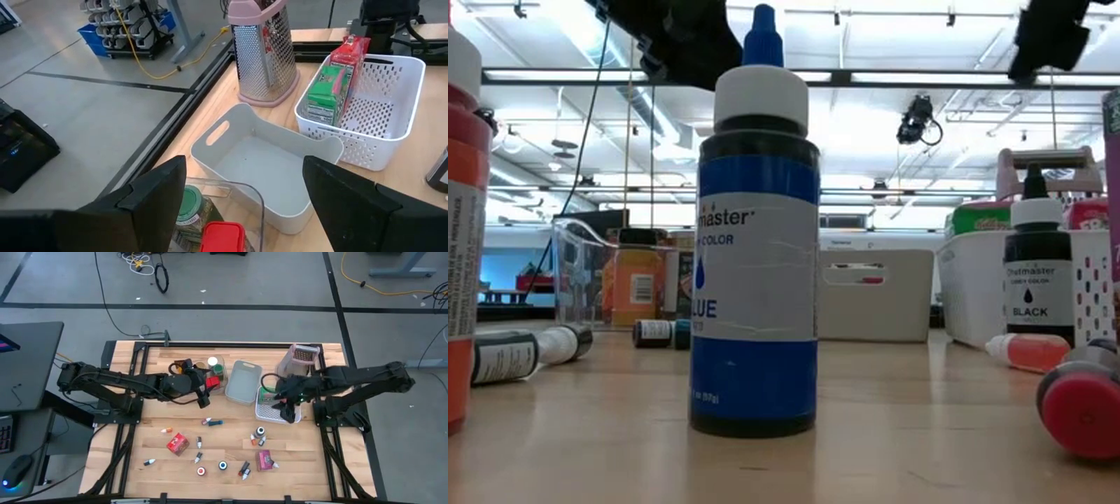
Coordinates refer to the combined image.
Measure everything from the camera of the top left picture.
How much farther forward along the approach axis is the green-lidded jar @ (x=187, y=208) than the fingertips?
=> 0.113 metres
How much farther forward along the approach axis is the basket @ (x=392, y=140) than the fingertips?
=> 0.167 metres
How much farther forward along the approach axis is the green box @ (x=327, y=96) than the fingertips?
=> 0.206 metres
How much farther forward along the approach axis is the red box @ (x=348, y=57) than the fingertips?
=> 0.265 metres
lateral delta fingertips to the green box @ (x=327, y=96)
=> right: 0.126 metres
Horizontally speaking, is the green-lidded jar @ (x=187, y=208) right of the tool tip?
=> no
